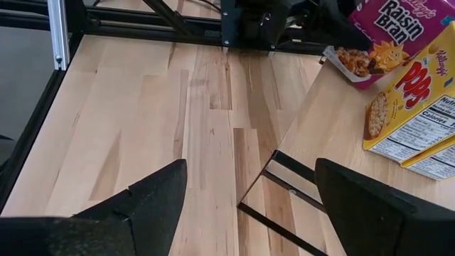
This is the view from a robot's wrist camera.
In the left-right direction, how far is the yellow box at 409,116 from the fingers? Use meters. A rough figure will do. Right: 0.15 meters
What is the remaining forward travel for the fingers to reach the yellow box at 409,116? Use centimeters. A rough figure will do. 10 centimeters
